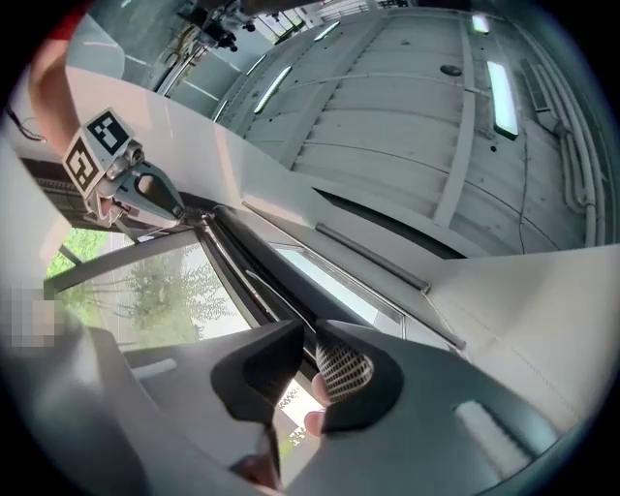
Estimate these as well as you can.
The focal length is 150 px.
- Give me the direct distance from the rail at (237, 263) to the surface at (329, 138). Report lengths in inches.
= 70.2
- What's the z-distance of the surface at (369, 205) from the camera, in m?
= 0.979
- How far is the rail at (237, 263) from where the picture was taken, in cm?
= 28.2
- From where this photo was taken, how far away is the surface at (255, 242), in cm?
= 31.3
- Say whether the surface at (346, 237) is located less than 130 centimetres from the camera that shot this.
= yes
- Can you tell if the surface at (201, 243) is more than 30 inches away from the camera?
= no
